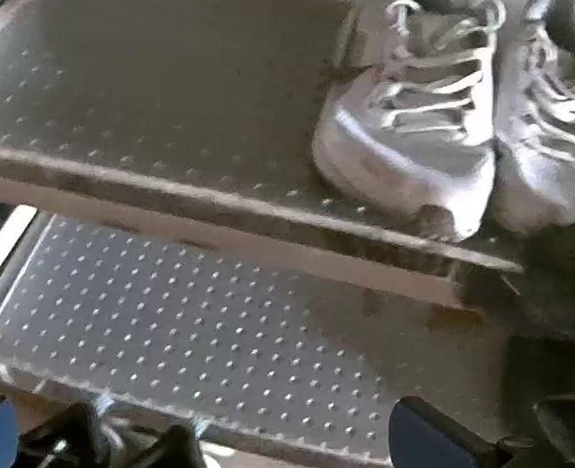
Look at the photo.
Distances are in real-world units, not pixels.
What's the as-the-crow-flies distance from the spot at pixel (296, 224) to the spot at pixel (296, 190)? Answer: approx. 2.7 centimetres
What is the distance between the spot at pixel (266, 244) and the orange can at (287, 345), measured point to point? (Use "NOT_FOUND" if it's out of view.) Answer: NOT_FOUND
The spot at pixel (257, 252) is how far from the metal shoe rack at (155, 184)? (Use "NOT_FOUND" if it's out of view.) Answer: approx. 7.0 centimetres
